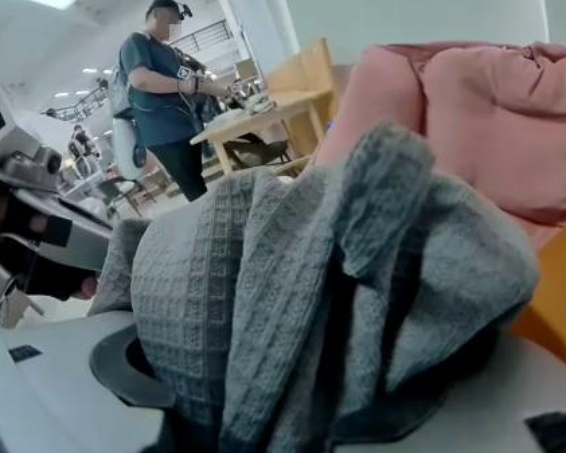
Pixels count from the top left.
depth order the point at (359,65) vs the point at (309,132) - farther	The point at (309,132)
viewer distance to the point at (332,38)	91.2 cm
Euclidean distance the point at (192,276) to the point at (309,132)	134.8 cm
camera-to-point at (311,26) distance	100.0 cm
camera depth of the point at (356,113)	29.4 cm
